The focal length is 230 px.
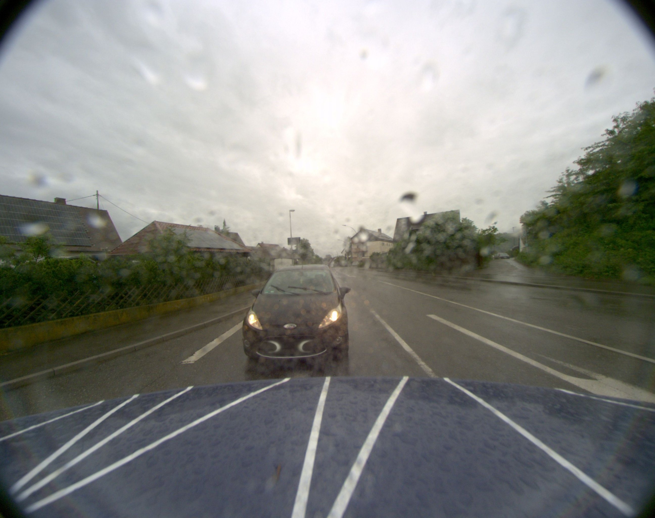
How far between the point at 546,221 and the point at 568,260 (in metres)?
12.1

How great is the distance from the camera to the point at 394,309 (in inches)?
293

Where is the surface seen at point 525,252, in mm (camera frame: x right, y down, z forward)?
(19353, -902, 22608)

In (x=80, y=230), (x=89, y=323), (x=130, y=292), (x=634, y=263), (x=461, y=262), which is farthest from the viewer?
(x=80, y=230)

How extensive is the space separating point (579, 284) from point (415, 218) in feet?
99.1

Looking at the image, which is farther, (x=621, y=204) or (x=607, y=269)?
(x=621, y=204)

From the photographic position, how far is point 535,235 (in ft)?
80.4

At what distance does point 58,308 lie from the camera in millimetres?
5054

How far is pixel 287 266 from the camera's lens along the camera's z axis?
37549 mm

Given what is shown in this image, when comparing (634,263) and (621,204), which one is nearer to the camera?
(634,263)

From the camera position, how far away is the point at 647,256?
9511 mm

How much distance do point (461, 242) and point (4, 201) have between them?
127ft

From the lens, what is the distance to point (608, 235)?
39.5ft

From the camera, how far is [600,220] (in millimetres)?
14314

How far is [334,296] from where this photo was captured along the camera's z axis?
4330 millimetres

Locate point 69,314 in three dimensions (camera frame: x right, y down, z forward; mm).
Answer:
(-5818, 1170, 5151)

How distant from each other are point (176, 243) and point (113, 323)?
258 inches

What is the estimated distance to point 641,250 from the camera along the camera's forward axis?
999cm

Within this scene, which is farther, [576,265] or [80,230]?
[80,230]

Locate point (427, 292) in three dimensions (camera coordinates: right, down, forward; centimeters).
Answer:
(469, 146, 1087)

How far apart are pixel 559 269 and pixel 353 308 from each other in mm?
13860

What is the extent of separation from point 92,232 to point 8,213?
16.5ft

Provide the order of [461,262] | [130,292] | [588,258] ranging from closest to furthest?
[130,292] → [588,258] → [461,262]
